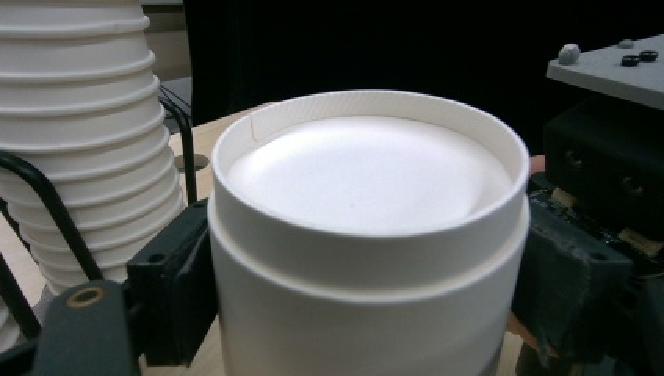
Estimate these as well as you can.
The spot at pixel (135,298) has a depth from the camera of 2.6 in.
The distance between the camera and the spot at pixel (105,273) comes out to 7.5 in.
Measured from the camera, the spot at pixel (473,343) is 2.4 in away.
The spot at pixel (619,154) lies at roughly 4.1 in from the camera.
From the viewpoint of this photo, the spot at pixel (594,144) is 4.4 in away.
